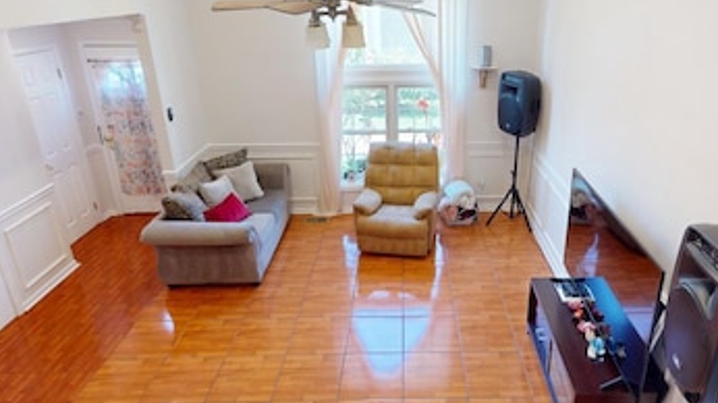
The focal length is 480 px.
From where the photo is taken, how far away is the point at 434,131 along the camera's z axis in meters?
5.26

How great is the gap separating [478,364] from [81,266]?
3.81 meters

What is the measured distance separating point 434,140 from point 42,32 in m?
3.92

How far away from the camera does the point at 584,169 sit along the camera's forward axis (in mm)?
3450

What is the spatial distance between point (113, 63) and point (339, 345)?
12.5ft

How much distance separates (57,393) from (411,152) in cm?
338

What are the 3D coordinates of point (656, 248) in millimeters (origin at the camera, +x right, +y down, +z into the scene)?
(1607, 249, 2402)

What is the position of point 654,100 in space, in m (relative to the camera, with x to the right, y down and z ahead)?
(1.60, -0.54, 2.38)

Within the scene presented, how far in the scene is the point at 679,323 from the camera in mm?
1583

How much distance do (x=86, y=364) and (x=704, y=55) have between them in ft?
13.7

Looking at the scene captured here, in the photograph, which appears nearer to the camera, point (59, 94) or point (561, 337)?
point (561, 337)

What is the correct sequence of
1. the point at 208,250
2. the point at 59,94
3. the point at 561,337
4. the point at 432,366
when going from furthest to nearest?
the point at 59,94
the point at 208,250
the point at 432,366
the point at 561,337

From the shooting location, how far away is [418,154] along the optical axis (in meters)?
4.93

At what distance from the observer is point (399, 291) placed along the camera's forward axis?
13.4 feet

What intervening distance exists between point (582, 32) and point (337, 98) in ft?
8.32

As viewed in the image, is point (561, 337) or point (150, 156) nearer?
point (561, 337)

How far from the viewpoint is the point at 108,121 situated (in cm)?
551

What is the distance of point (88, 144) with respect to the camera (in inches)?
218

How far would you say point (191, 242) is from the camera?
410 centimetres

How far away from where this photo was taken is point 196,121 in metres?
5.13

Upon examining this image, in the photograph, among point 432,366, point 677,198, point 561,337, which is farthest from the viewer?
point 432,366

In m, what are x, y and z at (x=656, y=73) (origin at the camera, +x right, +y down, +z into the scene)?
(1.60, -0.68, 2.35)

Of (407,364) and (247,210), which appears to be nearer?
(407,364)
